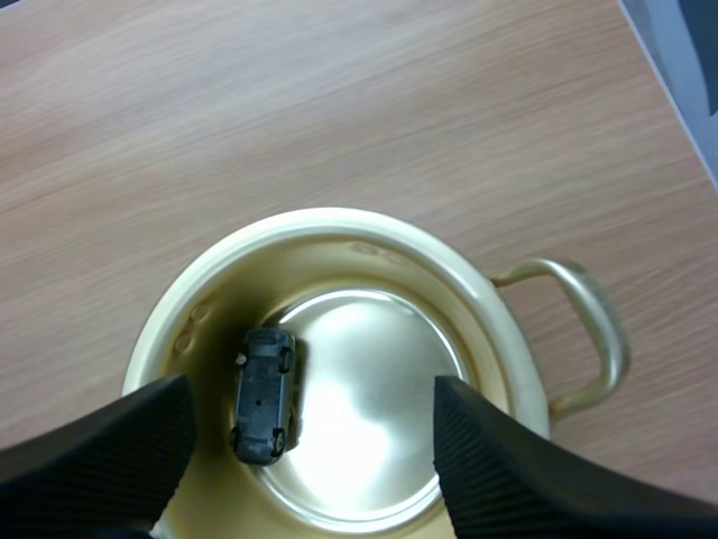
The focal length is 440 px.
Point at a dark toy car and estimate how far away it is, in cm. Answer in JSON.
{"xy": [264, 393], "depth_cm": 21.6}
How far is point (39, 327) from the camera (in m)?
0.271
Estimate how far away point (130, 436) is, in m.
0.087
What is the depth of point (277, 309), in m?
0.233
